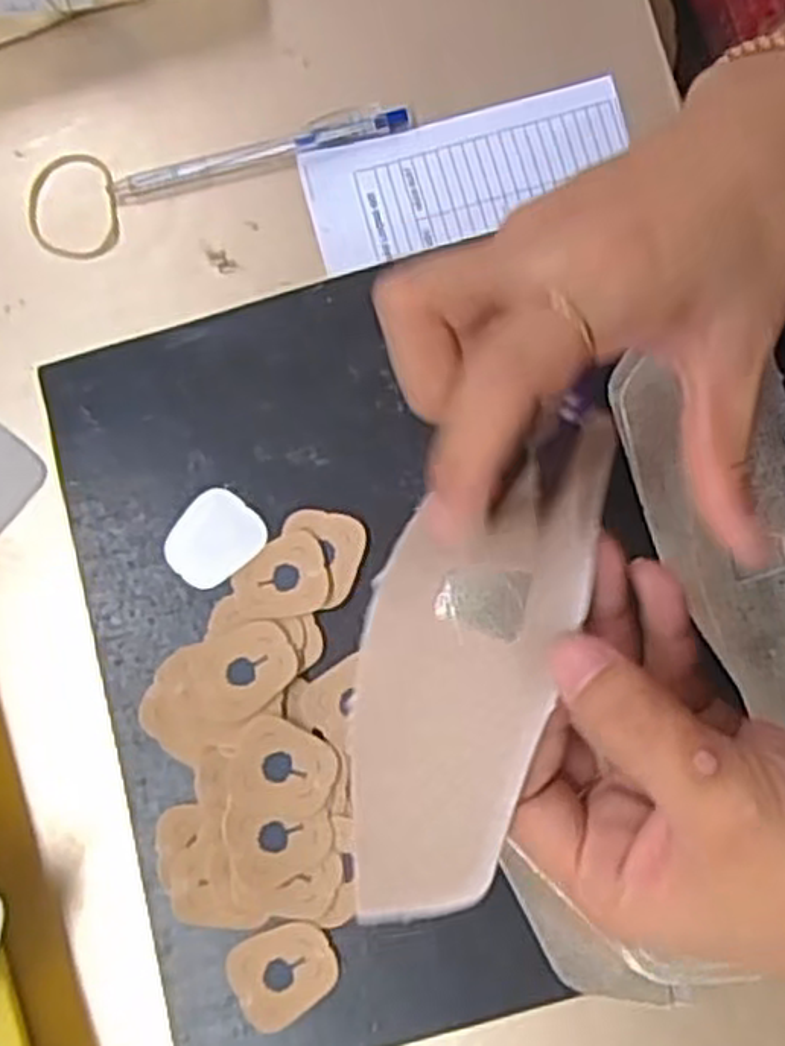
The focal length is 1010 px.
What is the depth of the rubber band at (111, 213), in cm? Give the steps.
Opposite edges: (74, 152), (74, 260)
True span parallel to the image plane ≈ 5.0 cm
Apparent span = 260 - 152 = 108 px
Distance from the camera = focal length · true span / apparent span = 1010 · 5.0 / 108 = 46.8 cm
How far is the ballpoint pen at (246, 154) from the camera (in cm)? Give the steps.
Opposite edges: (113, 190), (410, 111)
True span parallel to the image plane ≈ 14.2 cm
Apparent span = √((410 - 113)² + (190 - 111)²) = 307 px
Distance from the camera = focal length · true span / apparent span = 1010 · 14.2 / 307 = 46.7 cm
